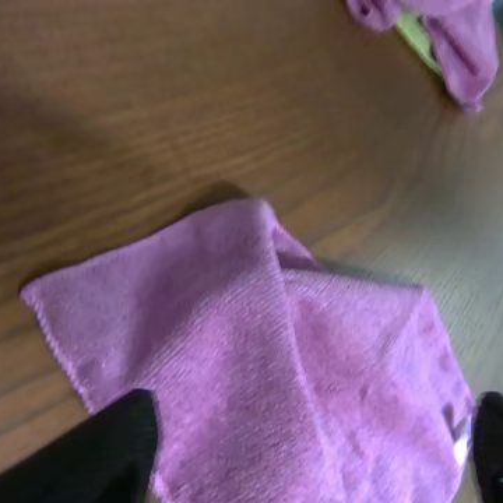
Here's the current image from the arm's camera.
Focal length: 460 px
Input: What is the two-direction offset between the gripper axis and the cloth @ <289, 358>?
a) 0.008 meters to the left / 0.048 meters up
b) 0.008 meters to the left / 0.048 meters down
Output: b)
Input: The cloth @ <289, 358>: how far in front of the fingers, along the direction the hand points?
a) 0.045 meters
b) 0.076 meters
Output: b)
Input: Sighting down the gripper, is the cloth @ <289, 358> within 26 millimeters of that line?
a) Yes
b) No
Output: b)
